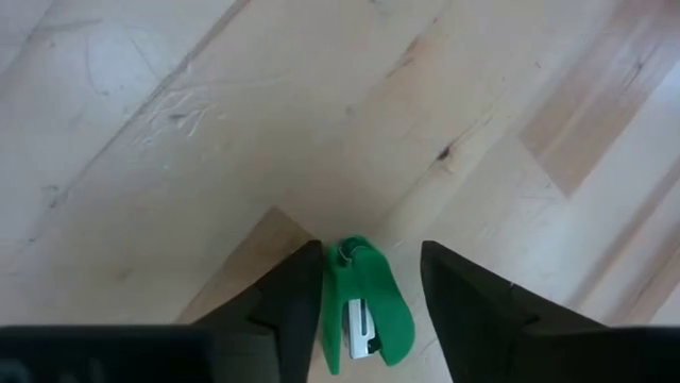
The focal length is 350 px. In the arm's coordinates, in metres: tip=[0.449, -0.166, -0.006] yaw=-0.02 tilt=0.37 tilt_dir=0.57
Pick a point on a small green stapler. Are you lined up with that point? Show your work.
Small green stapler: pixel (366, 313)
Spot straight below the gripper: (374, 255)
Error right in the picture ≈ -0.007 m
Error up in the picture ≈ -0.014 m
Picture right, in the arm's axes = (cos(yaw), sin(yaw)) = (cos(-0.02), sin(-0.02)) = (1.000, -0.020)
Picture up, in the arm's axes = (-sin(yaw), cos(yaw)) = (0.020, 1.000)
Move = error right × picture right + error up × picture up = -0.007 × (1.000, -0.020) + (-0.014) × (0.020, 1.000) = (-0.007, -0.014) m
Goal = tip + move = (0.449, -0.166) + (-0.007, -0.014) = (0.442, -0.180) m
Distance to move = √((-0.007)² + (-0.014)²) = 0.016 m
Lined up (within 0.02 m)? 0.016 < 0.02, so yes
